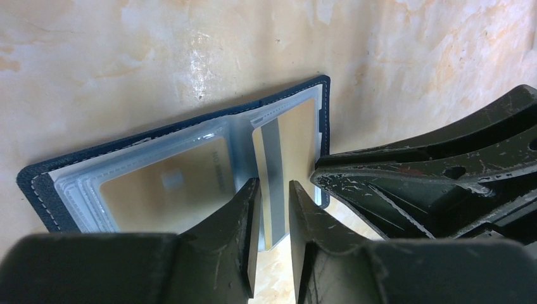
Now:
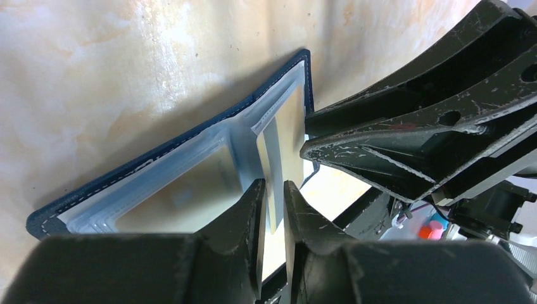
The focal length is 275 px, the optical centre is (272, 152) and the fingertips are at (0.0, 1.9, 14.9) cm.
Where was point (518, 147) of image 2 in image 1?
[525, 219]
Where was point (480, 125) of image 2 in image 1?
[485, 186]
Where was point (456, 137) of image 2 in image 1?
[465, 199]
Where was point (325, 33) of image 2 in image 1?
[335, 90]
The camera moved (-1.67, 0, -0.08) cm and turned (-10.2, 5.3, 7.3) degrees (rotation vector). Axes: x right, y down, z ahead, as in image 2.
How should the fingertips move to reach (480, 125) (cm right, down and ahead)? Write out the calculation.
In image 1: (485, 186)
Lens distortion: small
Corrected for the turn = (485, 186) rotated by (10.2, -5.3, -7.3) degrees = (447, 112)
Shift in x = 447 − 480 = -33 px
Pixels from centre = 447 − 272 = 175 px
Depth = (focal length × move right − pixels from centre × move ahead) / shift = (275 × (-1.67) − 175 × (-0.08)) / (-33) = (-459.25 − (-14)) / (-33) = -445.25 / (-33) = 13.5 cm
Right of the camera ≈ 10.4 cm
Down from the camera ≈ -1.3 cm
From the fingertips = (right, down, depth) − fingertips = (10.4, -1.3, 13.5) − (0.0, 1.9, 14.9) = (10.4, -3.2, -1.4) cm
Between the fingers? no
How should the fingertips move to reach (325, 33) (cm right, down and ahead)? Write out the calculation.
In image 1: (335, 90)
Lens distortion: small
Corrected for the turn = (335, 90) rotated by (10.2, -5.3, -7.3) degrees = (300, 31)
Shift in x = 300 − 325 = -25 px
Pixels from centre = 300 − 272 = 28 px
Depth = (focal length × move right − pixels from centre × move ahead) / shift = (275 × (-1.67) − 28 × (-0.08)) / (-25) = (-459.25 − (-2.24)) / (-25) = -457.01 / (-25) = 18.3 cm
Right of the camera = (x − centre x) × depth / focal length = (325 − 272) × 18.3 / 275 = 3.5 cm
Down from the camera = (y − centre y) × depth / focal length = (33 − 152) × 18.3 / 275 = -7.9 cm
From the fingertips = (right, down, depth) − fingertips = (3.5, -7.9, 18.3) − (0.0, 1.9, 14.9) = (3.5, -9.8, 3.4) cm
Between the fingers? no
